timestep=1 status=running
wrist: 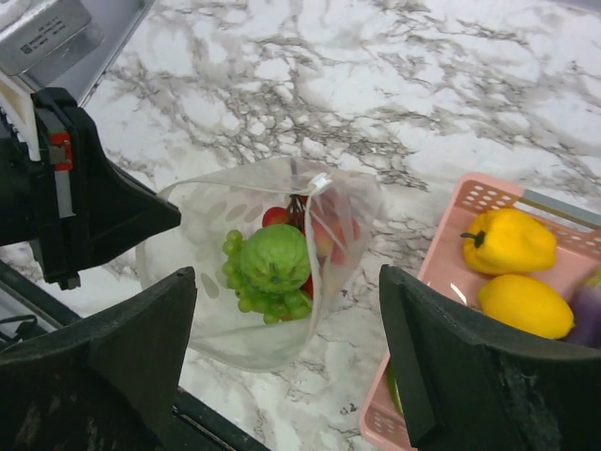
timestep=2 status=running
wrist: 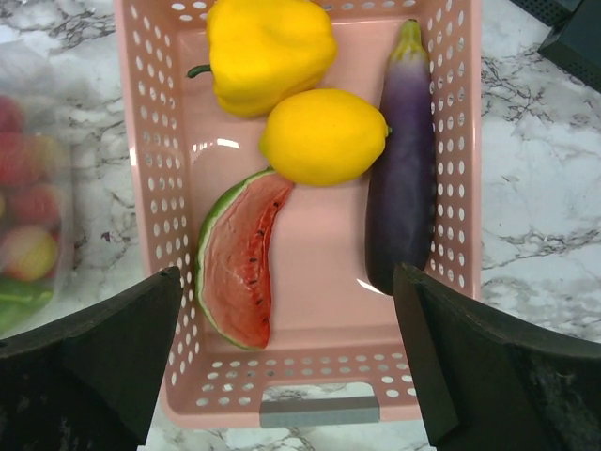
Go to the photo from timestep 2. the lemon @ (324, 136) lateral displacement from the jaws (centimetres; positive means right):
+2.0
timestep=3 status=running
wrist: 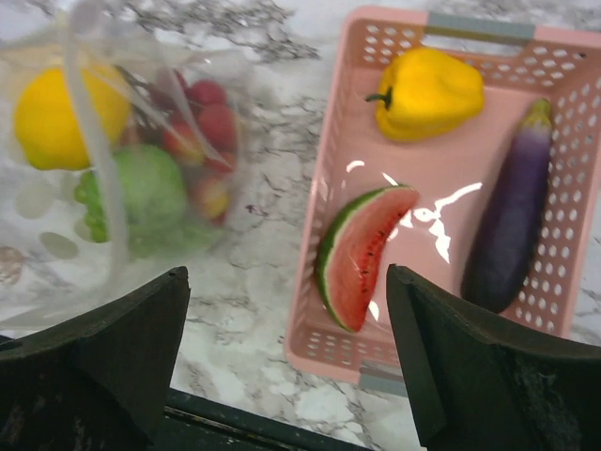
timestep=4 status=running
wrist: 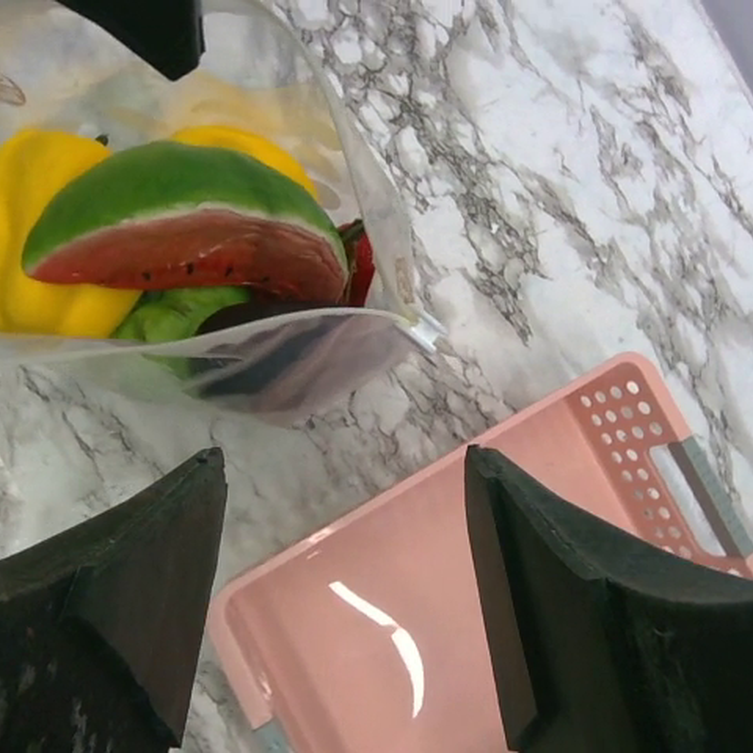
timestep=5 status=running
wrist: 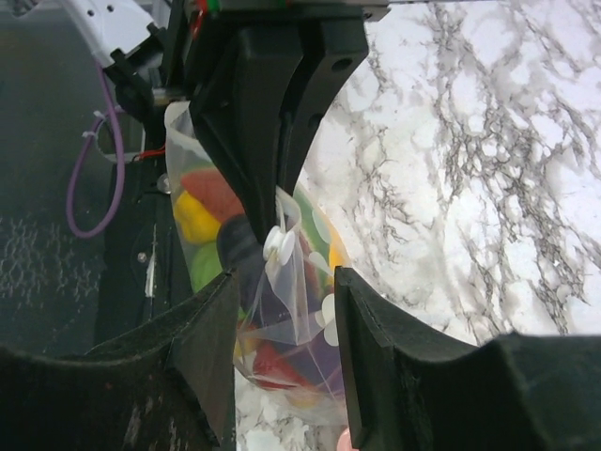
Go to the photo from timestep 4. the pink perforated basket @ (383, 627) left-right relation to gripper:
right
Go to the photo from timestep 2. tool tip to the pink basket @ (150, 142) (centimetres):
15.0
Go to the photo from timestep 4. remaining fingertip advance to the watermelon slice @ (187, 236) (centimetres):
10.6
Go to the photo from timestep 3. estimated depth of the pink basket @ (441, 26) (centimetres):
28.3
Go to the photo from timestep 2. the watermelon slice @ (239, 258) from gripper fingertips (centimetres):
14.3
